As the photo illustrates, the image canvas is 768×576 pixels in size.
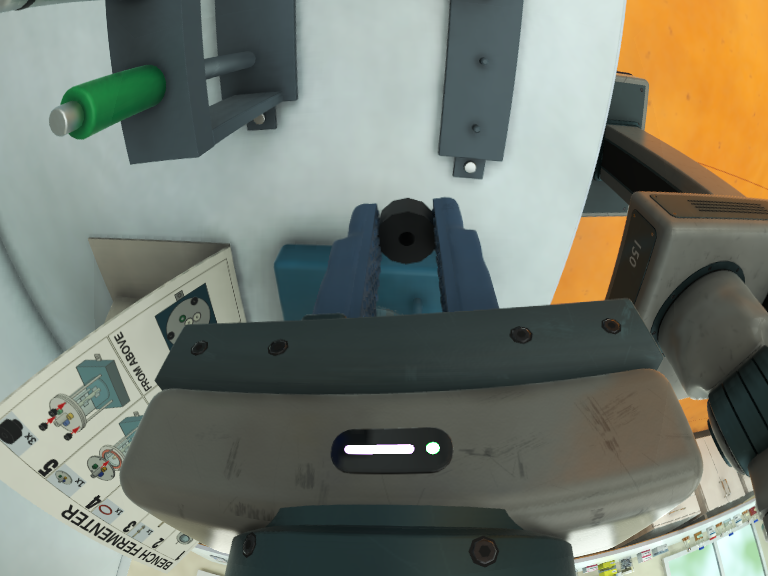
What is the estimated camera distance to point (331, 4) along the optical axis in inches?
7.81

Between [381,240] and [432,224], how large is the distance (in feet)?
0.072

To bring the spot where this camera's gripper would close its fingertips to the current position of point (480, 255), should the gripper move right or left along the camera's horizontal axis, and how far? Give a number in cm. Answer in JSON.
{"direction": "right", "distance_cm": 2.1}

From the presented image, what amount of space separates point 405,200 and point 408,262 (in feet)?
0.086

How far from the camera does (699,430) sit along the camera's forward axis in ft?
7.814

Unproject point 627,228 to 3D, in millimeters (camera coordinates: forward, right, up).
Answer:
(376, 294, 72)

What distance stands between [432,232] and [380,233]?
0.021 m

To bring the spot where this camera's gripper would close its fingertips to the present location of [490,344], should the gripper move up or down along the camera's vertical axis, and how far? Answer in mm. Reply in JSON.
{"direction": "down", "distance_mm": 41}

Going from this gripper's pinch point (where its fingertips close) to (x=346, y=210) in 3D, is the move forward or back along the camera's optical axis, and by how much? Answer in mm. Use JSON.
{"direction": "forward", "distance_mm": 139}

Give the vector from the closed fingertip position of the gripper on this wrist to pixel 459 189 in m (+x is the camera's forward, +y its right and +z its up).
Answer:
(0.122, 0.050, 0.049)

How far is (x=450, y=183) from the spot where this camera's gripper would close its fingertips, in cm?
13.8

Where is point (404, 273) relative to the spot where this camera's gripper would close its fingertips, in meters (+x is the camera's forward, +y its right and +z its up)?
(0.134, 0.006, -0.018)

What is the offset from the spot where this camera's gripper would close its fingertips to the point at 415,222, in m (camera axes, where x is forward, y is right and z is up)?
(-0.017, 0.002, -0.004)

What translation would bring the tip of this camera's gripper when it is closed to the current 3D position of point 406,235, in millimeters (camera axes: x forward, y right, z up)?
(-3, 0, -7)

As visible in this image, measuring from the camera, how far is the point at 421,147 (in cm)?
26.4

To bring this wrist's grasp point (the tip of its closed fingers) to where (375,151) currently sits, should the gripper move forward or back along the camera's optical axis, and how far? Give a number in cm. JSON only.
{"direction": "forward", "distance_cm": 10.6}

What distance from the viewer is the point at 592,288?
144.6 cm

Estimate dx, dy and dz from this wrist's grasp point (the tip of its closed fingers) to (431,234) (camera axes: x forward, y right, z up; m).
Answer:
(-0.014, 0.009, -0.008)

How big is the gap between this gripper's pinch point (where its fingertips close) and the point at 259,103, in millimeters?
123

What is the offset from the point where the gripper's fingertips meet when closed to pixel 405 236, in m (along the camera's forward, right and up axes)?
(-0.004, -0.001, -0.008)
